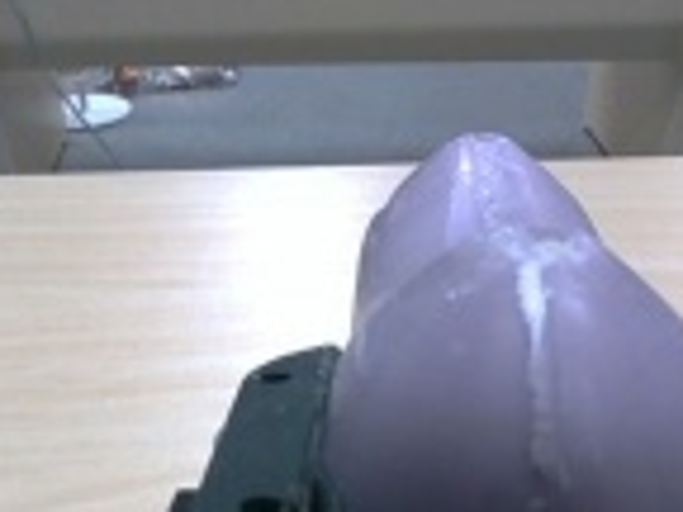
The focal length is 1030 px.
The camera is separated from the spot at pixel x=415, y=395 by 0.08 meters.
Seen from the camera, the spot at pixel x=557, y=120 lies at a depth of 2.73 meters.
The estimated depth of the spot at pixel x=92, y=201 from the camera is 0.48 meters.
